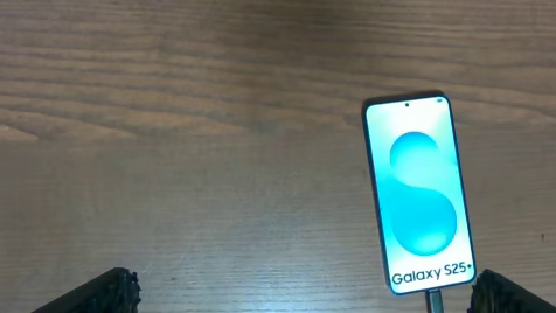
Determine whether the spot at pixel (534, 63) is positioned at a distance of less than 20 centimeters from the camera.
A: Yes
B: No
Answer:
B: No
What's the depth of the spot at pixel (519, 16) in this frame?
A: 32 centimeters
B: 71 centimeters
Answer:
A: 32 centimeters
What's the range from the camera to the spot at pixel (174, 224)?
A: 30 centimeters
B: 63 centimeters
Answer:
A: 30 centimeters
